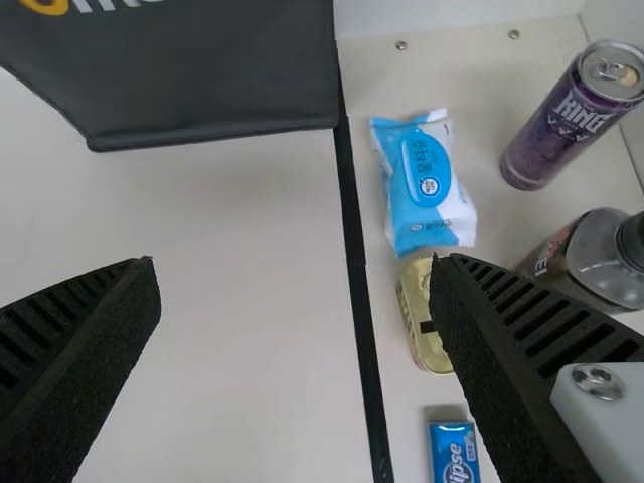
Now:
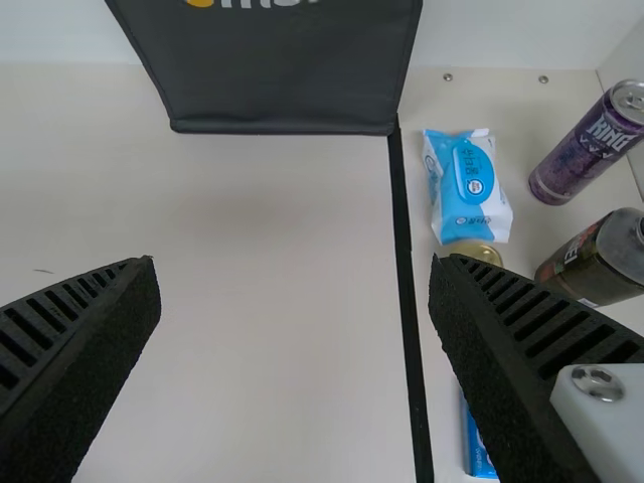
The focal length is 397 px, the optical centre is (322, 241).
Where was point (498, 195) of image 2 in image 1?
[457, 194]
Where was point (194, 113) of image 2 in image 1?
[108, 129]
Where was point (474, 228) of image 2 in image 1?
[434, 234]
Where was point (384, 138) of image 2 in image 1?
[330, 130]
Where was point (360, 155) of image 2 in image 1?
[303, 155]
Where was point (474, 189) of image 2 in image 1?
[428, 190]
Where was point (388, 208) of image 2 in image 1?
[337, 216]
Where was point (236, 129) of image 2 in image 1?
[160, 140]
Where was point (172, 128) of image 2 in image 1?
[90, 147]
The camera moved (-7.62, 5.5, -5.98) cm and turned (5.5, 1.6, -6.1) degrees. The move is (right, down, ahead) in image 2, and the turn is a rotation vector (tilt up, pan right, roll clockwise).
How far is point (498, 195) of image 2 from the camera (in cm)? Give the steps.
In image 1: (457, 194)
Lens distortion: small
Corrected for the turn = (457, 194) rotated by (-5.5, -1.6, 6.1) degrees = (446, 246)
Disparity in x = 446 - 498 = -52 px
Pixels from centre = 446 - 322 = 124 px
Depth = (focal length * move right - pixels from centre * move ahead) / disparity = (397 * (-7.62) - 124 * (-5.98)) / (-52) = (-3025.14 - (-741.52)) / (-52) = -2283.62 / (-52) = 43.9 cm
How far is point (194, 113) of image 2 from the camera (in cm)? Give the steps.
In image 1: (108, 129)
Lens distortion: small
Corrected for the turn = (108, 129) rotated by (-5.5, -1.6, 6.1) degrees = (110, 146)
Disparity in x = 110 - 194 = -84 px
Pixels from centre = 110 - 322 = -212 px
Depth = (focal length * move right - pixels from centre * move ahead) / disparity = (397 * (-7.62) - (-212) * (-5.98)) / (-84) = (-3025.14 - 1267.76) / (-84) = -4292.9 / (-84) = 51.1 cm
